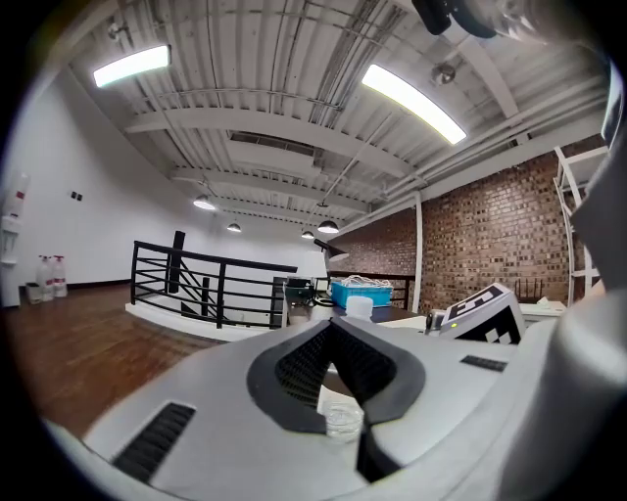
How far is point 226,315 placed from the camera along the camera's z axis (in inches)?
166.47

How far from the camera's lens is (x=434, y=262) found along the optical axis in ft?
6.47

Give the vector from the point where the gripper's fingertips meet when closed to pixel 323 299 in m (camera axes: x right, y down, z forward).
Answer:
(0.013, 0.340, 0.963)

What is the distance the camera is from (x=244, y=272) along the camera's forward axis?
4.80m

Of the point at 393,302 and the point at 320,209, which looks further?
the point at 320,209

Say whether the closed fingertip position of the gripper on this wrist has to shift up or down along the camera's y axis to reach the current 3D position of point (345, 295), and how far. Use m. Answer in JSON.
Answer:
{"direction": "down", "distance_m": 0.257}

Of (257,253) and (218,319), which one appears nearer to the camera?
(218,319)

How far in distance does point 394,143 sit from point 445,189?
1094 mm

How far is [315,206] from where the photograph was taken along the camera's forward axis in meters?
4.23

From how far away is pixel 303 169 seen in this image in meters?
2.31

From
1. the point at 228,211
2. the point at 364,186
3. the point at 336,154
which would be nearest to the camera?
the point at 336,154

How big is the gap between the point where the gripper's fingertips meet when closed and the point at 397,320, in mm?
815

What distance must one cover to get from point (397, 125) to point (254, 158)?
2158 millimetres

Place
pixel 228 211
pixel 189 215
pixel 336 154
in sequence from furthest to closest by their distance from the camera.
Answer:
pixel 228 211, pixel 189 215, pixel 336 154

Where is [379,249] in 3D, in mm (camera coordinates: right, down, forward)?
(1359, 32, 3299)

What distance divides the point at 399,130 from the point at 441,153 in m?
0.77

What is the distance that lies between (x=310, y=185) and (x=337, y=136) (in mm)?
1630

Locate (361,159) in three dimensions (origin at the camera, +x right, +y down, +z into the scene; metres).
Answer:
(0.593, -1.307, 1.971)

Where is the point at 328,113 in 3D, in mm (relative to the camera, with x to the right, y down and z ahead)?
(98, -1726, 1517)

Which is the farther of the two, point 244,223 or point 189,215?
point 244,223

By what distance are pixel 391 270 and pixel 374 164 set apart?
6.655 ft

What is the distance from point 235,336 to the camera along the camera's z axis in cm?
149.8

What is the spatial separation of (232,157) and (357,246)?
3.64 meters

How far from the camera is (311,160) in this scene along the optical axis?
2.10 metres

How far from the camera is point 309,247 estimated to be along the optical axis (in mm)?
5494

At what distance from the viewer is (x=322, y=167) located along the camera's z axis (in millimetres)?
2477

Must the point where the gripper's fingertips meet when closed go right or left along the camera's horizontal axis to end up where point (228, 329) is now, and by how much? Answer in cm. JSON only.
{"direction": "left", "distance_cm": 116.4}
